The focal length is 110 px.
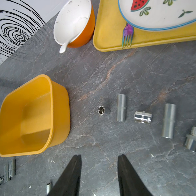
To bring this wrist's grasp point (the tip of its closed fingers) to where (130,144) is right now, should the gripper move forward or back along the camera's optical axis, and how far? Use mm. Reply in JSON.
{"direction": "forward", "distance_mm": 102}

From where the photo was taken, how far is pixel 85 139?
24.7 centimetres

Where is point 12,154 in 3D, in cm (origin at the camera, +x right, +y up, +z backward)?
(-21.0, -13.0, -27.1)

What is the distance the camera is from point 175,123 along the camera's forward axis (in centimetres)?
16.8

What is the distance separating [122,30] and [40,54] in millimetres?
314

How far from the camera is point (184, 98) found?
0.551 feet

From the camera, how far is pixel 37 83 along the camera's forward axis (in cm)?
28.7

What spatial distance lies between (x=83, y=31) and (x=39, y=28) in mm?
355

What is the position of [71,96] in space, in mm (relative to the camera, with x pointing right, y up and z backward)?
(-70, 4, -291)

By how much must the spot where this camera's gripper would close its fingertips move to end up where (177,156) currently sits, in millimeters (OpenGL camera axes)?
(116, -30, -65)

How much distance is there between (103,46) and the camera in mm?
259

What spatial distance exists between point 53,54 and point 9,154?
0.954 ft

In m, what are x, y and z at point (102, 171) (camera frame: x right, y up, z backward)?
(0.009, -0.134, -0.214)

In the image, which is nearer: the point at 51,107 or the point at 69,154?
the point at 51,107

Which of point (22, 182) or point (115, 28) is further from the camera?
point (22, 182)

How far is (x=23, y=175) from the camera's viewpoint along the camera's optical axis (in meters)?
0.34

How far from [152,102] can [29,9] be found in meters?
0.52

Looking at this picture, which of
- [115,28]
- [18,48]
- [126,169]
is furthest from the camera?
[18,48]

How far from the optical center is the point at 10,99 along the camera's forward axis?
34.3cm

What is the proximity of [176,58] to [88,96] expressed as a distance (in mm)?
183

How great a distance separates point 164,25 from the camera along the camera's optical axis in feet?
0.61

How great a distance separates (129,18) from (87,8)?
0.11 meters

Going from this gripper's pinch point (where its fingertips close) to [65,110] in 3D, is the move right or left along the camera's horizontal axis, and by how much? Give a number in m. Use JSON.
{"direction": "left", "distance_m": 0.078}

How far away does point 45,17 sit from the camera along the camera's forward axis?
0.44 m

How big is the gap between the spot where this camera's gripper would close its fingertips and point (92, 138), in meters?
0.15

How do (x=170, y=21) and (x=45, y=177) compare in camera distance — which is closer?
(x=170, y=21)

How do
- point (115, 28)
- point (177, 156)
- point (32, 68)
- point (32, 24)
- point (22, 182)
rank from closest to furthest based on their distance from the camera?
1. point (177, 156)
2. point (115, 28)
3. point (22, 182)
4. point (32, 68)
5. point (32, 24)
